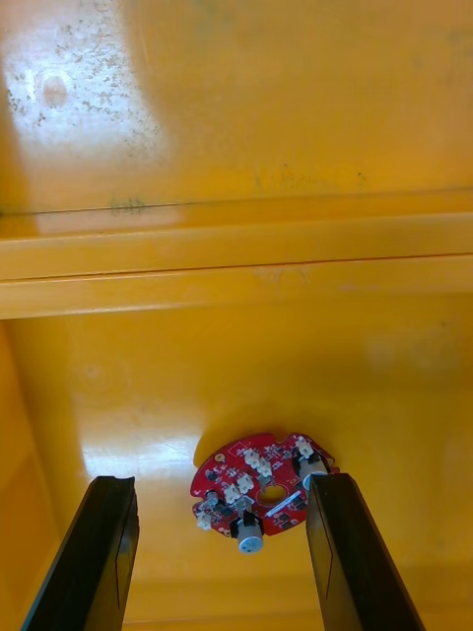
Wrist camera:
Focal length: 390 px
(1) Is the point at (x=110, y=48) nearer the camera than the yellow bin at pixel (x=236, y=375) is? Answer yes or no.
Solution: yes
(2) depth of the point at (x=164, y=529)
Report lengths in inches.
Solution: 10.5 inches
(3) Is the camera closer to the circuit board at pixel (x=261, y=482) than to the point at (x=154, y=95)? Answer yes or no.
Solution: no
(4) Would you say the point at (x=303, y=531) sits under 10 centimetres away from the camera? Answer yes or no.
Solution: no
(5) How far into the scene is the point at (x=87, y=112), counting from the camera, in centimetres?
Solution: 18.4 centimetres
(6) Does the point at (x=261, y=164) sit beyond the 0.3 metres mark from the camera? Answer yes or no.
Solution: no
